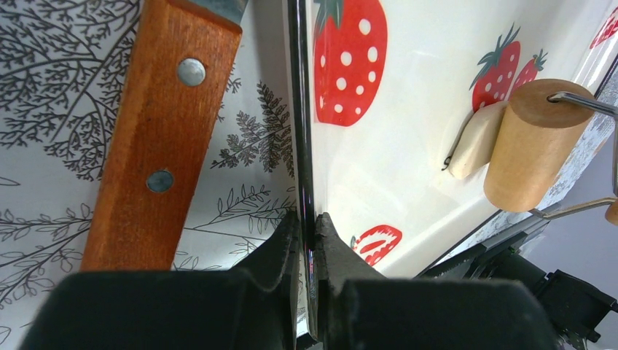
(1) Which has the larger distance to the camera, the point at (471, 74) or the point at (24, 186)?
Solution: The point at (471, 74)
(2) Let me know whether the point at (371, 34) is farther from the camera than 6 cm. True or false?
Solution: True
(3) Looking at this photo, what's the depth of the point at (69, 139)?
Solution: 8.0 cm
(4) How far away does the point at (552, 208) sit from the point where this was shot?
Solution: 62.3 cm
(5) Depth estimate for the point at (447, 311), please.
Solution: 3.1 cm
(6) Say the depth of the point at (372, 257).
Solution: 22.0 cm
